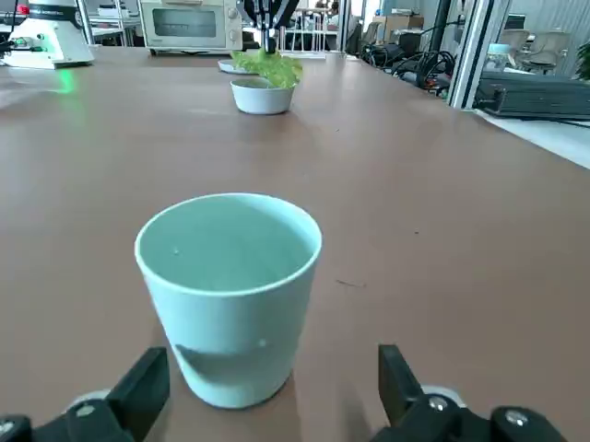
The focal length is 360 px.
Question: Calculate the distance from the small grey bowl near (263, 97) to the pale mint-green cup near (229, 298).
Answer: 551 mm.

Question: From where this photo was taken, how far away is the pale mint-green cup near (229, 298)?
Answer: 119 mm.

Question: Is it more than 300 mm from the camera to the small grey bowl near (263, 97)? Write 1 for yes and 0 for no.
Answer: 1

Question: Estimate the camera's range to pixel (486, 255).
Answer: 290 mm.

Question: is pixel (433, 361) more distant from the lens than pixel (473, 133)
Write 1 for yes and 0 for no.
Answer: 0

Question: please estimate depth for pixel (359, 341)
Answer: 209 mm.

Question: Checking: how far is pixel (1, 172) from my camera right now?
Answer: 387 mm.

Question: From the camera, how far is pixel (526, 360)?
Answer: 202 mm.

